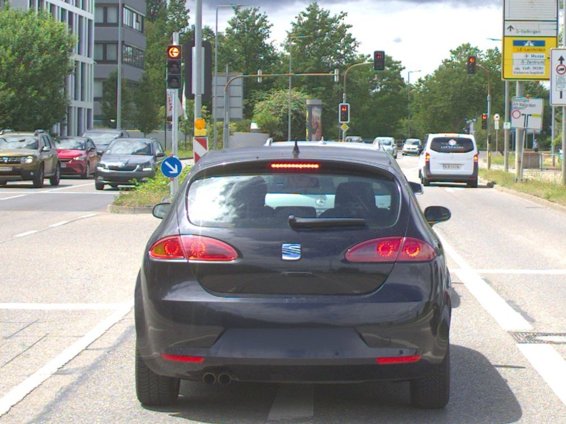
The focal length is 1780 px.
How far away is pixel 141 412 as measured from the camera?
32.2ft

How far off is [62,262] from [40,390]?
10.5 metres

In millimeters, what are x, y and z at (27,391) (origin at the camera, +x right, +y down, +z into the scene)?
(-1513, 1055, 10642)

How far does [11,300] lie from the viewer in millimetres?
16470

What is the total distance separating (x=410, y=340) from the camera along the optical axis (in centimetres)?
912

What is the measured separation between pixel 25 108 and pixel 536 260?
142 ft

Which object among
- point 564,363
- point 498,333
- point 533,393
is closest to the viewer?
point 533,393

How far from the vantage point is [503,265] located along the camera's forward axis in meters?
21.4

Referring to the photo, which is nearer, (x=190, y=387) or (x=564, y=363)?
(x=190, y=387)

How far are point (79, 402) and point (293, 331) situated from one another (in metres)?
1.60

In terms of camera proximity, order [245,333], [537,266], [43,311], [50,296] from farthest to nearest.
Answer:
[537,266] → [50,296] → [43,311] → [245,333]

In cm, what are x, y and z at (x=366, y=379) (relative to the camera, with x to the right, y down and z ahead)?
(43, 87, 924)

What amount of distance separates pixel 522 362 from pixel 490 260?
10.2 meters

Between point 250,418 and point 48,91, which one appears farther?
point 48,91

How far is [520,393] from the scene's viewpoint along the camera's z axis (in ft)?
35.0

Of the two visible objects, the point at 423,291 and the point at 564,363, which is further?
the point at 564,363

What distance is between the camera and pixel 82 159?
59.8 meters

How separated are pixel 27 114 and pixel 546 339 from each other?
168ft

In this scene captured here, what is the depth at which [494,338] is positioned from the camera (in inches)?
531

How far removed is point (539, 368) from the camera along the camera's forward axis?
38.7 ft

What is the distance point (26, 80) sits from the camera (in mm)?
63703

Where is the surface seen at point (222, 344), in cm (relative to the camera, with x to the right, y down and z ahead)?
(-31, 68, 922)

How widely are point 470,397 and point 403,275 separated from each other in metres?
1.54
